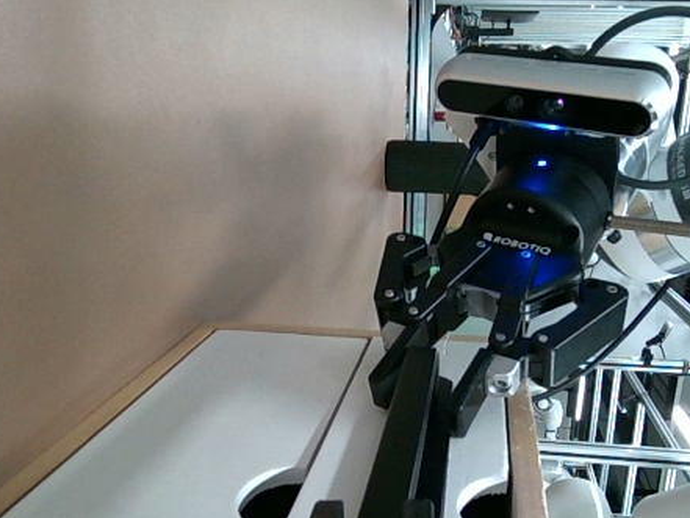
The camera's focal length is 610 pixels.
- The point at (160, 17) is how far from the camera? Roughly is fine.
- It's roughly 14 inches from the lens.
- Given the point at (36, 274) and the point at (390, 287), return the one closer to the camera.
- The point at (36, 274), it seems.
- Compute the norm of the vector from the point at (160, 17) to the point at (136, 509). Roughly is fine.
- The distance is about 10 inches.
